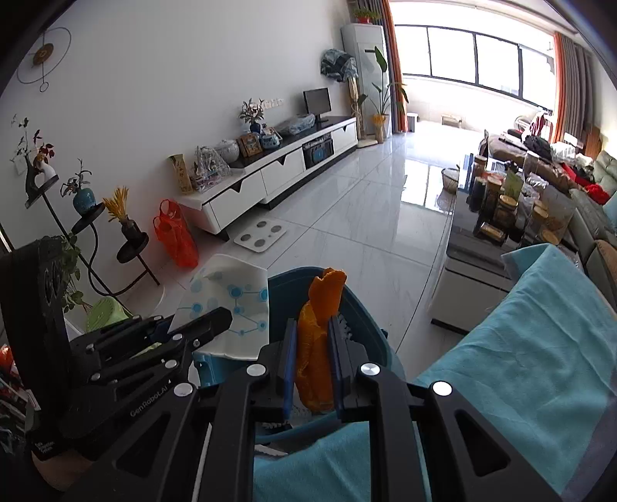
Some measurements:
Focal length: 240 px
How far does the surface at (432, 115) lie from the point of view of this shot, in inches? 135.6
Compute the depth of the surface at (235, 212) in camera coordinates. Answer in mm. 1472
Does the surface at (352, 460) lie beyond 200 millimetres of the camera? no
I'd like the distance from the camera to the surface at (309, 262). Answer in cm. 127.7
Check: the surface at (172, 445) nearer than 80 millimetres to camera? yes
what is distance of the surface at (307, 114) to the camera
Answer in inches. 78.7
